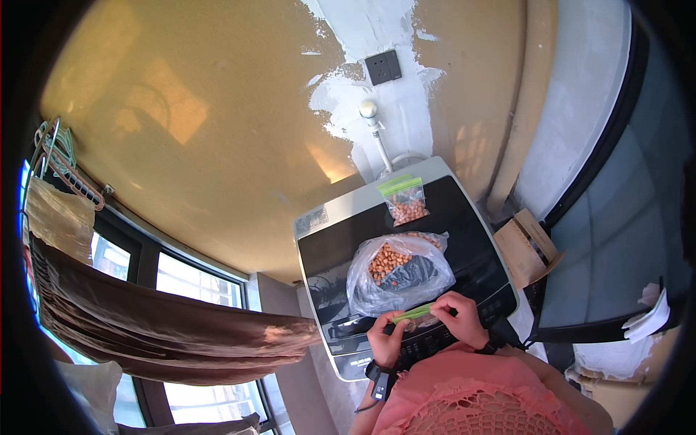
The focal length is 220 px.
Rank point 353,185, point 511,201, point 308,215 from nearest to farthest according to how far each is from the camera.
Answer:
point 308,215, point 353,185, point 511,201

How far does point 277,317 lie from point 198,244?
2.078 ft

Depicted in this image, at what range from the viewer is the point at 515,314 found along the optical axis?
1052mm

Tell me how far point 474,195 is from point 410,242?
100.6 centimetres

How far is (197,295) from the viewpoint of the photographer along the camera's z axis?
116.9 centimetres

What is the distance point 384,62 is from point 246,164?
1.625 ft

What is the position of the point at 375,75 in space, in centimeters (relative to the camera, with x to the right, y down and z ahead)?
(4.0, -36.9, 51.5)

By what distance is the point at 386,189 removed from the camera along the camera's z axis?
58.7 centimetres

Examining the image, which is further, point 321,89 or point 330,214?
point 330,214

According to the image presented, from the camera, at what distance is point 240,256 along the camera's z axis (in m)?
1.023

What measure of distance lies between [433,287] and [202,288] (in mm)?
1531

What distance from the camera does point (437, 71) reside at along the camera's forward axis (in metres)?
0.547

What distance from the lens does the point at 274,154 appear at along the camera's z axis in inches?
24.60

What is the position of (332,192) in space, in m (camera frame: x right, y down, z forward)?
(-0.108, -0.080, 0.864)

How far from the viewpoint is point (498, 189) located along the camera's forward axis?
110.5cm

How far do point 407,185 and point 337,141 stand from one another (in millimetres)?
262

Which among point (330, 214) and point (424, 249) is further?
point (330, 214)

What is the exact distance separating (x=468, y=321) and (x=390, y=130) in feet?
1.965

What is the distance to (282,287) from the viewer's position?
141.4cm

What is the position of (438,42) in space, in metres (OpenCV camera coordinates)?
(0.222, -0.484, 0.465)

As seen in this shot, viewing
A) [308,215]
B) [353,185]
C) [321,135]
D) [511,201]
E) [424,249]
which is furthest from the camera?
[511,201]

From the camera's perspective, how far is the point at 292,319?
0.534 meters

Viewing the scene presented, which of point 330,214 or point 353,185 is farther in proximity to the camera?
point 353,185
